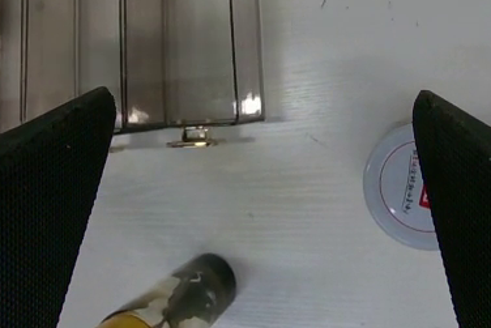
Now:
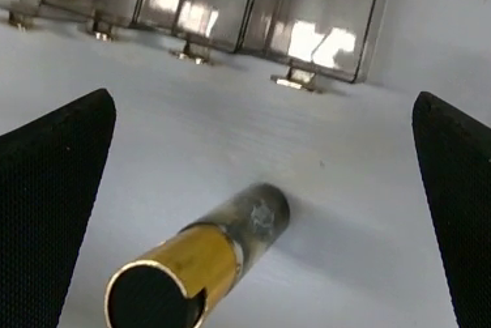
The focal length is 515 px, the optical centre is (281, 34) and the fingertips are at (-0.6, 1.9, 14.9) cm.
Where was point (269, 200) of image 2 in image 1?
[205, 270]
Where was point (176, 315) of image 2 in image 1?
out of view
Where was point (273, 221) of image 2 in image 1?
[214, 290]
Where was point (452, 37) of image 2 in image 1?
[330, 50]
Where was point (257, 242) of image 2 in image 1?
[192, 318]
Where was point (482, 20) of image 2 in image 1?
[351, 26]
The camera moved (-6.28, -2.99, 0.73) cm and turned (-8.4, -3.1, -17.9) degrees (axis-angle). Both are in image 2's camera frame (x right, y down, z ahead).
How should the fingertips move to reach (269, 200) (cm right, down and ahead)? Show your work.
In image 1: (205, 270)
Lens distortion: small
With the camera's turn undone = (205, 270) rotated by (8.4, 3.1, 17.9) degrees = (183, 155)
Disparity in x = 183 - 269 = -86 px
Pixels from centre = 183 - 281 = -98 px
Depth = (focal length * move right - pixels from centre * move ahead) / disparity = (515 * (-6.28) - (-98) * 0.73) / (-86) = (-3234.2 - (-71.54)) / (-86) = -3162.66 / (-86) = 36.8 cm
Right of the camera = (x - centre x) * depth / focal length = (269 - 281) * 36.8 / 515 = -0.9 cm
Down from the camera = (y - centre y) * depth / focal length = (200 - 34) * 36.8 / 515 = 11.9 cm
Offset = (right, down, depth) - fingertips = (-0.9, 11.9, 36.8) - (-0.6, 1.9, 14.9) = (-0.3, 10.0, 21.9) cm
Would the fingertips close on that exact spot? no
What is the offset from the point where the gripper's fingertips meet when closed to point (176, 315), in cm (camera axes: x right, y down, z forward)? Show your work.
In image 1: out of view, so can't triangulate
Depth by eye ≈ 21.7 cm
Right of the camera ≈ -4.5 cm
Down from the camera ≈ 12.0 cm
Offset = (right, down, depth) - fingertips = (-4.5, 12.0, 21.7) - (-0.6, 1.9, 14.9) = (-3.9, 10.1, 6.8) cm
Would the fingertips close on that exact spot? no
